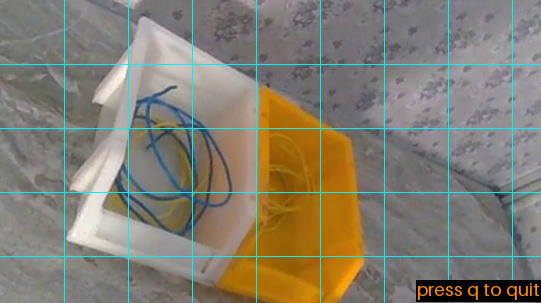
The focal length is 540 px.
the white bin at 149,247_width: 135 mm.
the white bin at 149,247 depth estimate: 389 mm.
